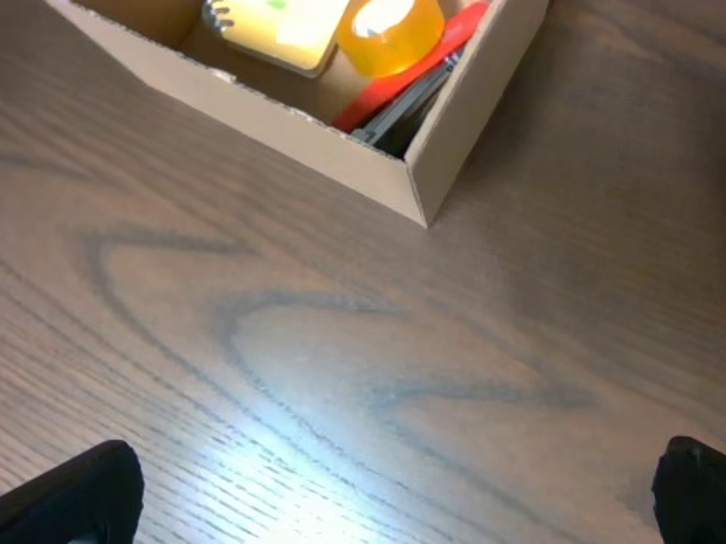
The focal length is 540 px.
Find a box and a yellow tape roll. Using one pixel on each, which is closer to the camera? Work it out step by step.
Box: at (209, 70), depth ≈ 20.3 cm
Yellow tape roll: at (389, 32), depth ≈ 26.1 cm
Depths: 20.3 < 26.1
Answer: box
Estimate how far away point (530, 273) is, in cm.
27.9
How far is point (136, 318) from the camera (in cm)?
30.5
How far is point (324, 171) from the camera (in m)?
0.285
